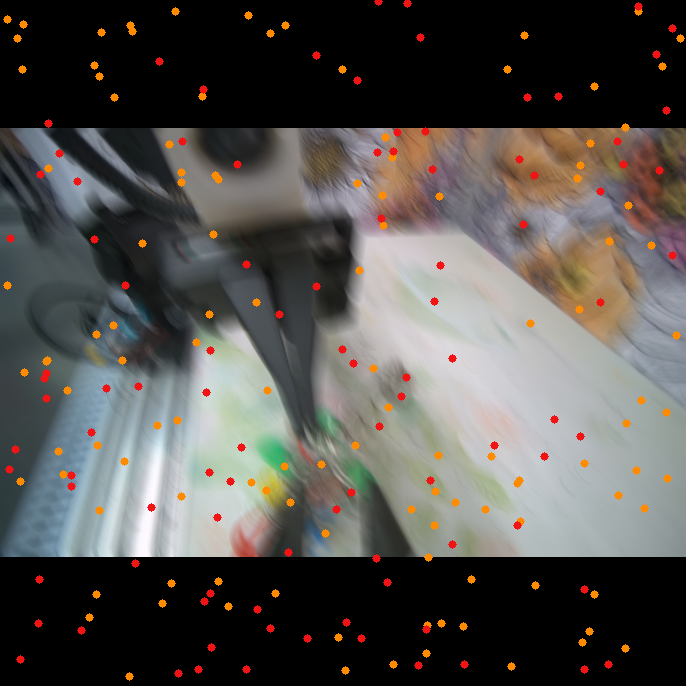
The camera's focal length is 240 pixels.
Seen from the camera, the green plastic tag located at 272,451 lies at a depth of 0.263 m.
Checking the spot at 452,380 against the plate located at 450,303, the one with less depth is the spot at 452,380.
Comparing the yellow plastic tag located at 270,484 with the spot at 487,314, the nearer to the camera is the yellow plastic tag located at 270,484.
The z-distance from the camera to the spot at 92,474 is 0.238 m.
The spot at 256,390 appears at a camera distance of 0.313 m.
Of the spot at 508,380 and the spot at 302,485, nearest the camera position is the spot at 302,485.
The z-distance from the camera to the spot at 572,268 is 0.519 m.
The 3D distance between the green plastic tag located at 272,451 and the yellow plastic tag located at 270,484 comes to 0.033 m.
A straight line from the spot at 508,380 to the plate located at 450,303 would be 0.174 m long.
